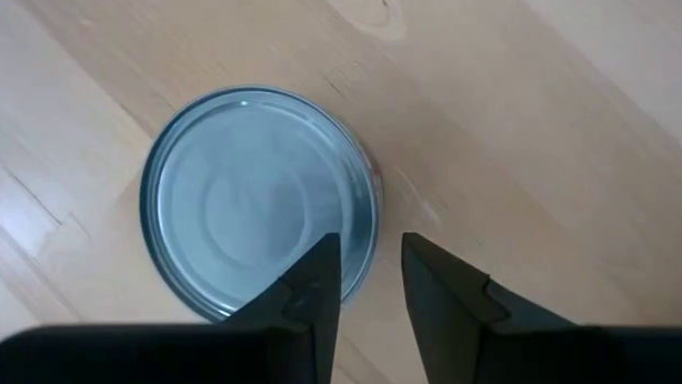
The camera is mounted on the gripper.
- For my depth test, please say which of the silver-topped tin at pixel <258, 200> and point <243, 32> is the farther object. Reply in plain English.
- Of the silver-topped tin at pixel <258, 200> and point <243, 32>, the camera is farther from point <243, 32>.
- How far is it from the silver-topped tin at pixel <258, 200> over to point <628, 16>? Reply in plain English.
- The straight-line distance between the silver-topped tin at pixel <258, 200> and point <628, 16> is 5.8 inches.
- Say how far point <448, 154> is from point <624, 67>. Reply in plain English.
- The estimated distance from point <624, 67> to point <448, 154> is 2.7 inches.
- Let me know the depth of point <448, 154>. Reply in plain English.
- Judging by eye, point <448, 154> is 5.7 inches from the camera.
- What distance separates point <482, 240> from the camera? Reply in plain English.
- The z-distance from the camera to point <482, 240> is 5.8 inches.
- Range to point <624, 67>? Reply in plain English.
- The camera sees point <624, 67> at a depth of 5.1 inches.
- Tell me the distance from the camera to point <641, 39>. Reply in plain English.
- From where the picture was taken, point <641, 39> is about 5.0 inches away.
